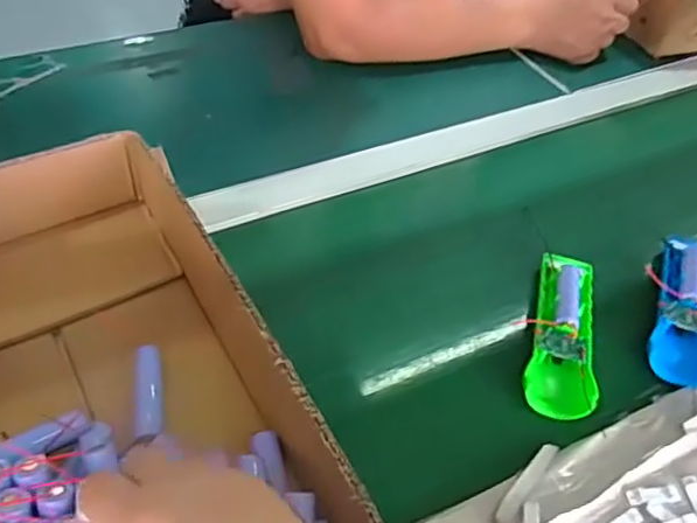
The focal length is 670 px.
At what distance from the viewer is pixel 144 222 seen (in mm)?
539

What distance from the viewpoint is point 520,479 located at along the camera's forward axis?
1.539 feet

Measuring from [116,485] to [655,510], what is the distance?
0.360 metres

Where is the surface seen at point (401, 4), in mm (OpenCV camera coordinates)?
(58, -287, 747)

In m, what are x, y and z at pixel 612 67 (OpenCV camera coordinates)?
(0.324, -0.239, 0.839)

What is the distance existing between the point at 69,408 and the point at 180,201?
0.524 feet

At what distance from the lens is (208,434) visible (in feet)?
1.417

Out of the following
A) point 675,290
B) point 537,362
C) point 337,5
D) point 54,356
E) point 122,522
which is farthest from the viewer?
point 337,5

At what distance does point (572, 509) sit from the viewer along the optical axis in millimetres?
459

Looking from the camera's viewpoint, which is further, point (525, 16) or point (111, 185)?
point (525, 16)

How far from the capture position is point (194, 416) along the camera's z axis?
442mm

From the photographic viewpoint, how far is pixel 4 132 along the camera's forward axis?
0.653 meters

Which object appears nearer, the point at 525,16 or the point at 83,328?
the point at 83,328

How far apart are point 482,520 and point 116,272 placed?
0.321m

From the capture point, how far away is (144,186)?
0.545 meters

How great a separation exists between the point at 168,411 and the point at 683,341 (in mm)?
409

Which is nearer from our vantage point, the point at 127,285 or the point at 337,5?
the point at 127,285

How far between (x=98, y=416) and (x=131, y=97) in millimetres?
414

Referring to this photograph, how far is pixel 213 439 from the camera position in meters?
0.430

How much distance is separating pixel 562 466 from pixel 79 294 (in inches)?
14.80

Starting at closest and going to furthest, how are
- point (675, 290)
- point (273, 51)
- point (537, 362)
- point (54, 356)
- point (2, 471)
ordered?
point (2, 471) → point (54, 356) → point (537, 362) → point (675, 290) → point (273, 51)

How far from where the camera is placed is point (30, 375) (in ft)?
1.474

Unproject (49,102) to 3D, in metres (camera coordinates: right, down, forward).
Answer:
(-0.320, -0.171, 0.699)
